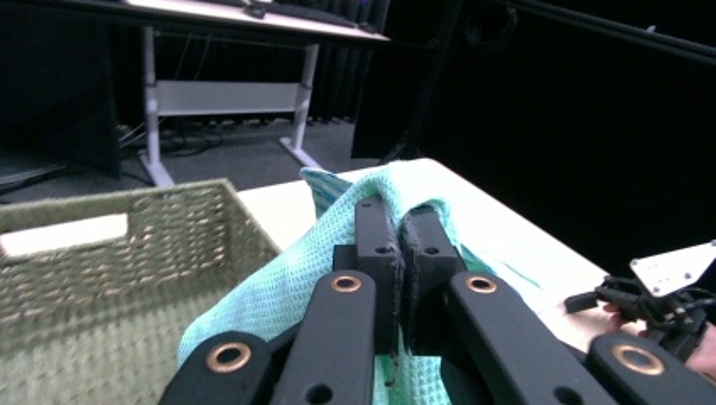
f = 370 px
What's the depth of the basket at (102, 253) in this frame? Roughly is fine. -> Approximately 32 centimeters.
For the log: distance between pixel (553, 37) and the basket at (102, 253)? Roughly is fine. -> Straight line: 150 centimeters.
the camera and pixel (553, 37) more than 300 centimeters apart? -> no
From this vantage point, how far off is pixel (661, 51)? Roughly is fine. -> That's 105 centimeters.
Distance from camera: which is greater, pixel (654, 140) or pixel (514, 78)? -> pixel (514, 78)
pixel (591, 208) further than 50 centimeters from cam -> yes
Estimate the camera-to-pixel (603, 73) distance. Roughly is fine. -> It's 117 centimeters away.
